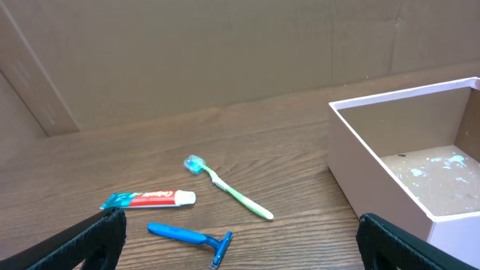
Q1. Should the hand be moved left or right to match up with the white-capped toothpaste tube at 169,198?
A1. Left, that's it.

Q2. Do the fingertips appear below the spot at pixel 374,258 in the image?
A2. No.

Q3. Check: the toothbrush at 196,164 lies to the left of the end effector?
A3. Yes.

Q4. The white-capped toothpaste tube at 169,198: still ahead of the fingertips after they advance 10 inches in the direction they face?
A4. No.

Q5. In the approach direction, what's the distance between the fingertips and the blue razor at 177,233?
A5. Estimated 13.6 centimetres.

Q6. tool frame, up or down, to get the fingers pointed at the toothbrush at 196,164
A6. Shift down.

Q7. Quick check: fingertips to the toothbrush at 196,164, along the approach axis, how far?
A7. Looks like 27.0 centimetres.

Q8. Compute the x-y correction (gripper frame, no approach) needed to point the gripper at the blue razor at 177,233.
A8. Go 7.5 centimetres to the left and 15.8 centimetres down.

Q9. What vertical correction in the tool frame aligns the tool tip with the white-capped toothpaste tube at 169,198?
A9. Move 15.4 centimetres down.

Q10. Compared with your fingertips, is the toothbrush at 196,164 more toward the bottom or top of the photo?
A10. The toothbrush at 196,164 is nearer the top of the photo than the fingertips.

